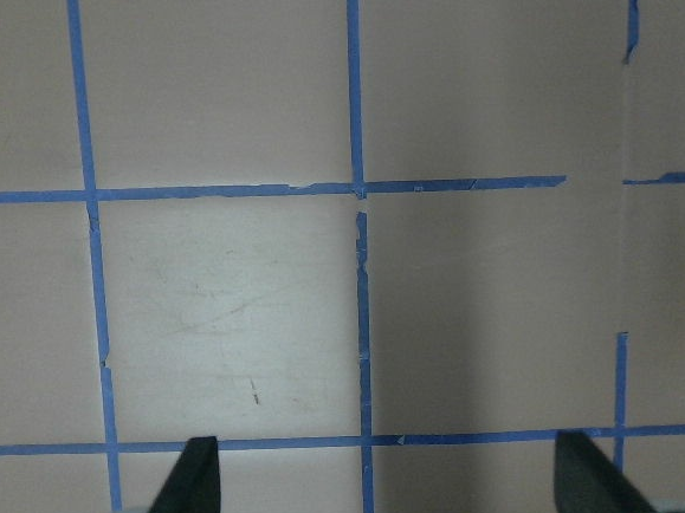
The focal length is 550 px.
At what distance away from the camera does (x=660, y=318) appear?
1.664 ft

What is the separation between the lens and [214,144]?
1.556 feet

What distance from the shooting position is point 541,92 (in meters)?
0.47

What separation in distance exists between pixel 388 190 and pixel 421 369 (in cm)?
16.7

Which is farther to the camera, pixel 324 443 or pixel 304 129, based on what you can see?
pixel 324 443

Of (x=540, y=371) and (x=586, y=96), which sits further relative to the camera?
(x=540, y=371)

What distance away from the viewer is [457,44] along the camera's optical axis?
1.518ft

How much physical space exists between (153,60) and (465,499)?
0.49 metres

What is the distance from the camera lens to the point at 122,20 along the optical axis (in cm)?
45.5

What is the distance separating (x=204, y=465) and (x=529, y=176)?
0.42m

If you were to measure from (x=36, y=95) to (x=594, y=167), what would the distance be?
48.3cm

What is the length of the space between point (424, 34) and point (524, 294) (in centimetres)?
24.5

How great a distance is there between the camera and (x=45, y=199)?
48.0cm

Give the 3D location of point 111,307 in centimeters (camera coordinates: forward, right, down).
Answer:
(49.8, -20.6, 4.6)

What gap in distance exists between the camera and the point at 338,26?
1.505 feet

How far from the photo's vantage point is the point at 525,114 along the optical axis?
18.65 inches

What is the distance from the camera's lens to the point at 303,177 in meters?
0.48

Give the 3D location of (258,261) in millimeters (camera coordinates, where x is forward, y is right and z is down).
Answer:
(492, -75, 5)

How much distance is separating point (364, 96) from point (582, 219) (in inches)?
8.71

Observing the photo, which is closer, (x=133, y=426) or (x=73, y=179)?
(x=73, y=179)

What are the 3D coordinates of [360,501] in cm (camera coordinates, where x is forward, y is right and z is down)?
(53.2, 1.7, 23.4)
